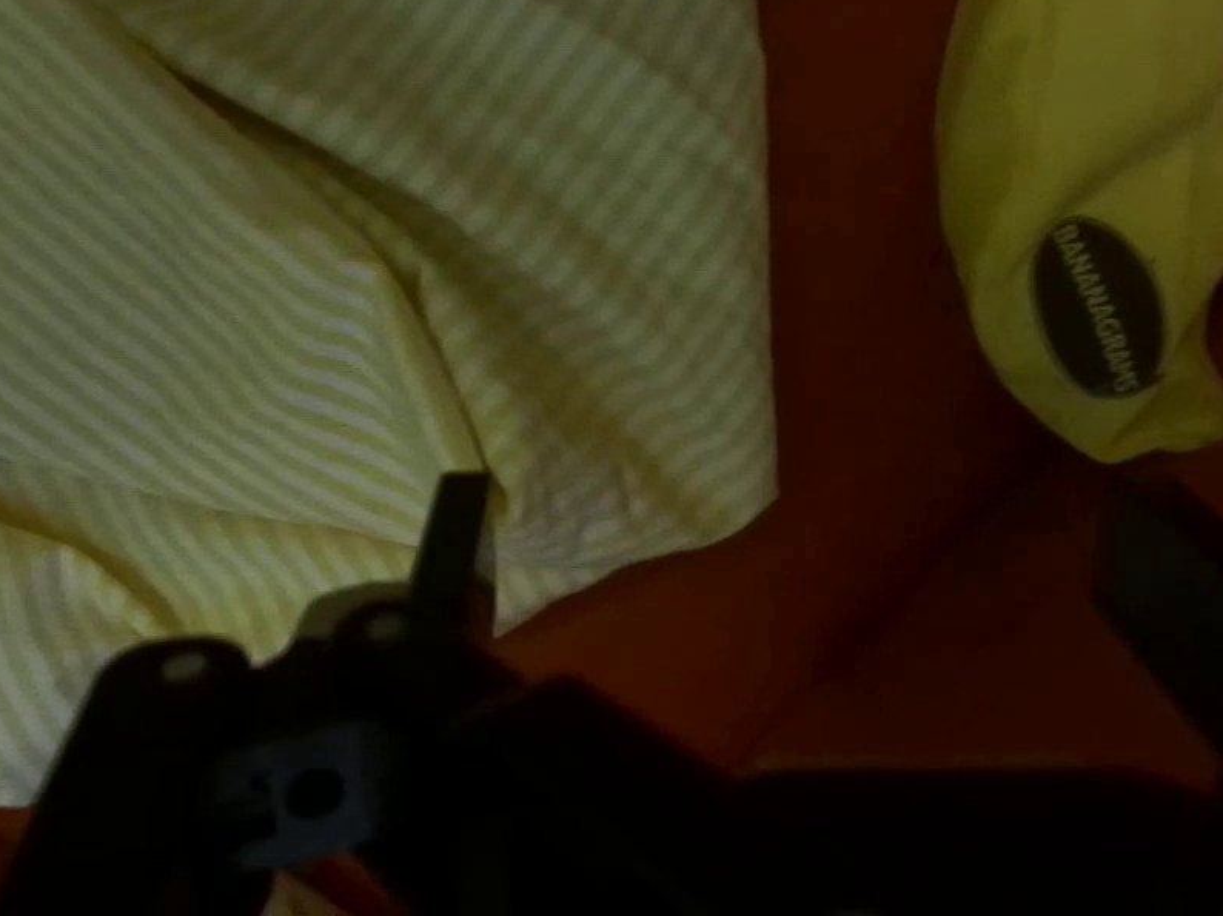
Question: How much is the width of the dark label, in inches? Answer in a sentence.
Answer: I'd estimate 1.2 inches.

Question: If you measured straight from the yellow-striped cloth towel at column 184, row 136 to the dark label at column 1100, row 317 with a ruler, what would you get, in inches? Answer in a sentence.
Answer: The distance is about 9.2 inches.

Question: Which is nearest the camera out of the dark label and the yellow-striped cloth towel? Tell me briefly.
Answer: Looks like the yellow-striped cloth towel.

Question: Looking at this picture, how long is the dark label, in inches? Tell me briefly.
Answer: Best guess, 2.0 inches.

